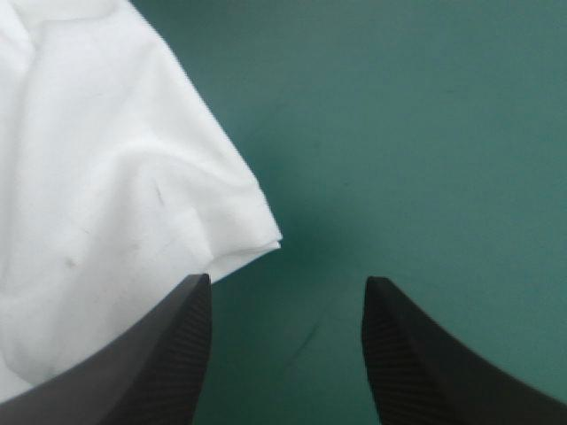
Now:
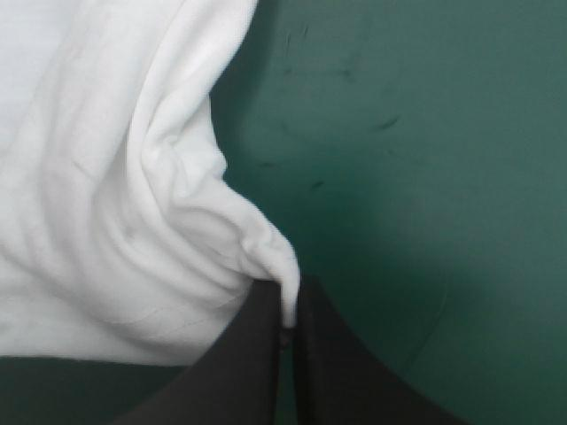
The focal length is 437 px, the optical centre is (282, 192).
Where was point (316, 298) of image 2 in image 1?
on the gripper
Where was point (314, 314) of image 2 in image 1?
on the gripper
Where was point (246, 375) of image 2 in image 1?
on the gripper
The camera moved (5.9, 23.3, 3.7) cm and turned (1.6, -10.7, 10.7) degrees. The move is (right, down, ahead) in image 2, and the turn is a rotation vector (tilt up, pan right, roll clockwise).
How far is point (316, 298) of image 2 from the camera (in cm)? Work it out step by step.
Match in image 1: it moves with the camera, so can't triangulate
Estimated depth ≈ 10.3 cm
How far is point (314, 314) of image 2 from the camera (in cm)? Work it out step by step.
Match in image 1: it moves with the camera, so can't triangulate
Estimated depth ≈ 9.5 cm
